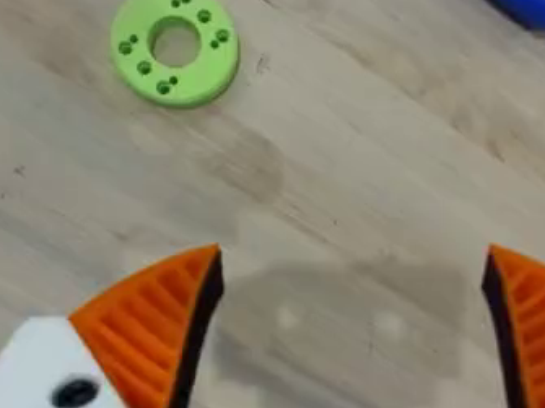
The spot at pixel (422,347) appears at a camera distance of 0.447 meters.
The distance between the camera and the spot at pixel (480,306) comes out to 0.451 meters.
The spot at pixel (62,72) is at a depth of 0.455 meters.
